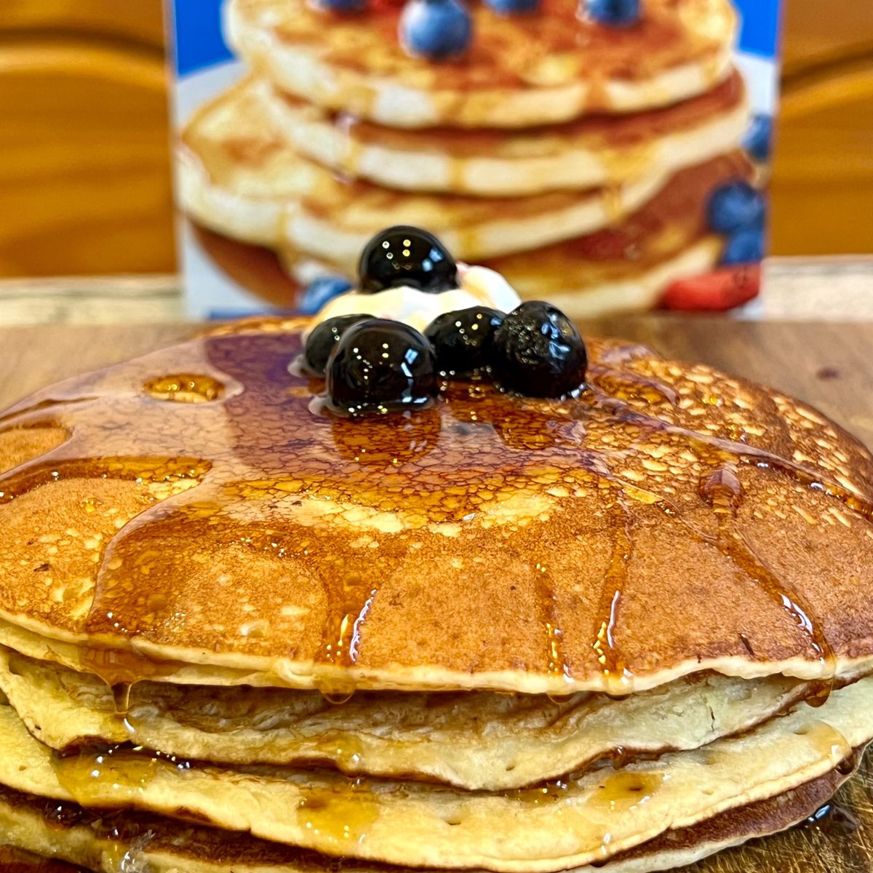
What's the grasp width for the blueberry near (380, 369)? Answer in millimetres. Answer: 14 millimeters
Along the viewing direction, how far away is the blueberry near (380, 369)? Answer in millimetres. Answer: 221 millimeters
